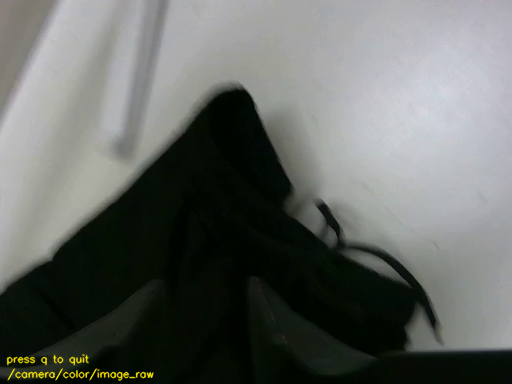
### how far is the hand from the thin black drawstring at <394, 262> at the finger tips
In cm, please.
About 15.9 centimeters.

